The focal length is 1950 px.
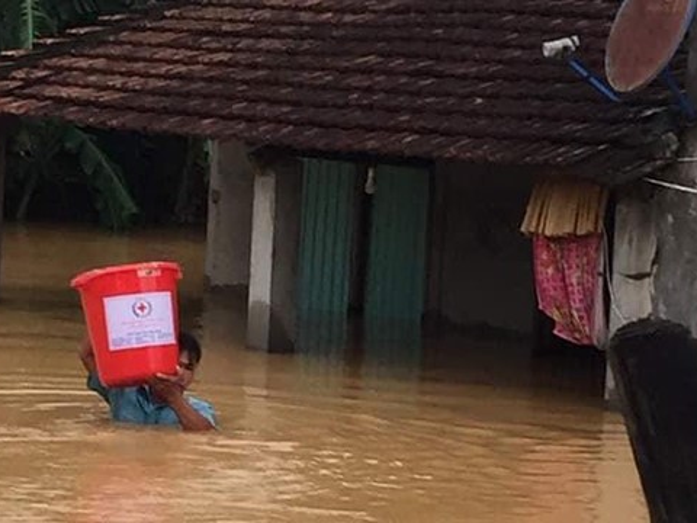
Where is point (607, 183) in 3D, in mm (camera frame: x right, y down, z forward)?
(1788, -536, 13477)

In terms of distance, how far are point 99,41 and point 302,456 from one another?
7.29 meters

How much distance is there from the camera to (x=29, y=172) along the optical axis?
29.3 m

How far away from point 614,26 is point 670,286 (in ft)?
7.20

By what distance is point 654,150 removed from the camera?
13.5 metres

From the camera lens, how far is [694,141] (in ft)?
44.6

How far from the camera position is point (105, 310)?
1073cm

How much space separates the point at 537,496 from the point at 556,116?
4.45 metres

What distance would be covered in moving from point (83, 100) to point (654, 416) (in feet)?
44.0

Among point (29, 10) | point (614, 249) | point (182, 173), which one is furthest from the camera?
point (182, 173)

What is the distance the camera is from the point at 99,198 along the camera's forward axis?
28.6m

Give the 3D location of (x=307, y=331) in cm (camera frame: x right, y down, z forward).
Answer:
(-37, 63, 1759)

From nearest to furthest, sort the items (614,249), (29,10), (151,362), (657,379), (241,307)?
(657,379) → (151,362) → (614,249) → (241,307) → (29,10)

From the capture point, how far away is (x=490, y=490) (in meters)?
10.6

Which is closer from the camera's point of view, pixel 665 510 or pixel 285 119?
pixel 665 510

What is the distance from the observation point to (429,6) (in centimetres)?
1641

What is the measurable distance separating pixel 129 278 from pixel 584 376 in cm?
620

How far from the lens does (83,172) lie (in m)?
29.3

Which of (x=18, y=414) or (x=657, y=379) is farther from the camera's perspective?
(x=18, y=414)

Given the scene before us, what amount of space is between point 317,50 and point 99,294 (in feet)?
19.3

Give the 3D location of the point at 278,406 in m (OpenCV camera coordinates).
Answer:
(-0.47, 0.97, 13.15)

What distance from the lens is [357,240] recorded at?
64.0 ft

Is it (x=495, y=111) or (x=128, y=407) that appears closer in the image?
(x=128, y=407)
